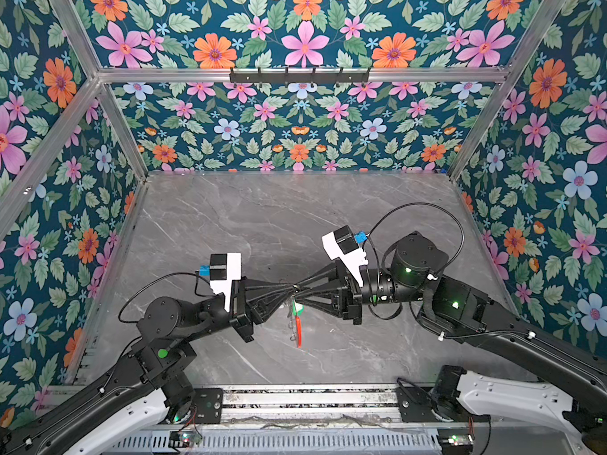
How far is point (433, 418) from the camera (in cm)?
73.5
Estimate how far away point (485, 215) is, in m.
1.095
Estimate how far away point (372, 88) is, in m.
1.008
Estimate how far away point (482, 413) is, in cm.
61.3
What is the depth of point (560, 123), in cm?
80.1
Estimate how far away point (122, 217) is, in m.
1.145
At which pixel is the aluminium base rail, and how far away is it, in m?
(270, 407), 0.769 m
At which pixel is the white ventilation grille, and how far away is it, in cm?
(378, 441), 71.6 cm
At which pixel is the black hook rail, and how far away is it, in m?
(341, 78), 0.932 m
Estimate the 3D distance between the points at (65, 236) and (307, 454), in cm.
78.8
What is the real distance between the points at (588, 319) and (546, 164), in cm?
37.9
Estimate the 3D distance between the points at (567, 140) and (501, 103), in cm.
27.1
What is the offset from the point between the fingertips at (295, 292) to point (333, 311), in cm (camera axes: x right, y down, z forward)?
6.1, 2.5, -1.9
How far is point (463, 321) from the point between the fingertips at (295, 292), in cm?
24.9
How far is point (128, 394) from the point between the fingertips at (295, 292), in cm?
29.1
